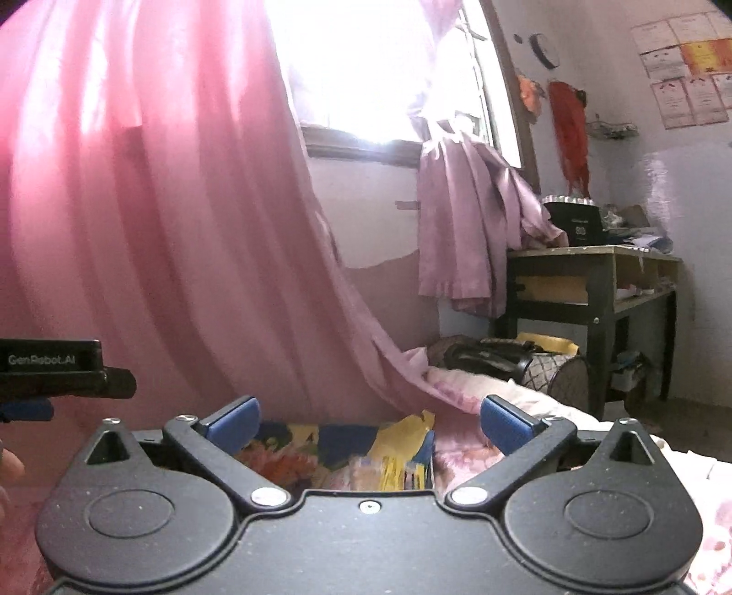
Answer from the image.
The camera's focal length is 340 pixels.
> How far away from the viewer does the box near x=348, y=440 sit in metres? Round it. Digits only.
0.51
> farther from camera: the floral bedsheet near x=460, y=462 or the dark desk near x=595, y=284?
dark desk
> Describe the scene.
A room with a bright window and long pink curtains is seen from behind a black gripper with two blue-padded fingers. A floral bedsheet lies below, with a colorful box-like item and yellow things near the curtain. On the right, a dark-framed desk holds various items, and papers are stuck on the white wall.
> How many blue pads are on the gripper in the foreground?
There are two blue pads.
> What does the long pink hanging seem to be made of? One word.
Fabric
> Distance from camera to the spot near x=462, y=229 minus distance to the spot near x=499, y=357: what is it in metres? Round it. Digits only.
0.14
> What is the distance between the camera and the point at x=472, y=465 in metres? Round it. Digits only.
0.39
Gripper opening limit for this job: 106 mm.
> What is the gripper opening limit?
106 mm
